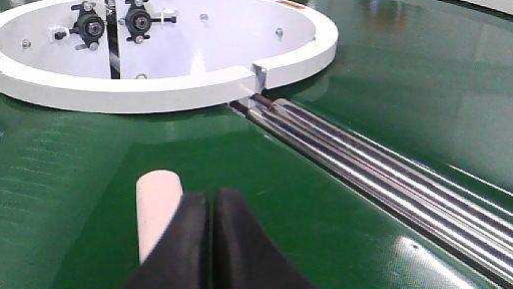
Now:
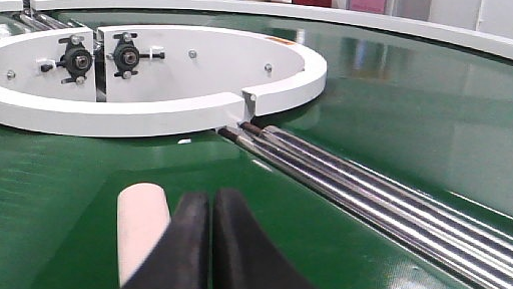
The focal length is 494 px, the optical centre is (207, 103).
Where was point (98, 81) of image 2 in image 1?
[111, 45]
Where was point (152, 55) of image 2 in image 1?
[164, 19]
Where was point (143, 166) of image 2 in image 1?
[159, 140]
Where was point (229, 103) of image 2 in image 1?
[240, 78]
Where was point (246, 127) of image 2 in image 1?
[258, 99]
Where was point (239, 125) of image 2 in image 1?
[251, 97]
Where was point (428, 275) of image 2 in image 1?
[426, 251]
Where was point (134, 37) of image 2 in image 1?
[145, 1]
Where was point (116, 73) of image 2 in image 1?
[128, 38]
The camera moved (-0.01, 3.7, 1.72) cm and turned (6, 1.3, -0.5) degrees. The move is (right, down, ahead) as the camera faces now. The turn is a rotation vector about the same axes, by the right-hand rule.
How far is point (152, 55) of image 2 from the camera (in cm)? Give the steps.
Match in image 1: (164, 19)
Lens distortion: small
Corrected for the turn = (164, 19) rotated by (-6, -1.3, 0.5) degrees = (154, 71)
Shift in y = 71 - 55 = 16 px
Pixels from centre = 71 - 103 = -32 px
Depth = (focal length * move down - pixels from centre * move ahead) / shift = (494 * 3.7 - (-32) * 1.72) / 16 = (1827.8 - (-55.04)) / 16 = 1882.84 / 16 = 117.7 cm
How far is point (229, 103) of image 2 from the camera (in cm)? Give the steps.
Match in image 1: (240, 78)
Lens distortion: small
Corrected for the turn = (240, 78) rotated by (-6, -1.3, 0.5) degrees = (229, 130)
Shift in y = 130 - 103 = 27 px
Pixels from centre = 130 - 103 = 27 px
Depth = (focal length * move down - pixels from centre * move ahead) / shift = (494 * 3.7 - 27 * 1.72) / 27 = (1827.8 - 46.44) / 27 = 1781.36 / 27 = 66.0 cm
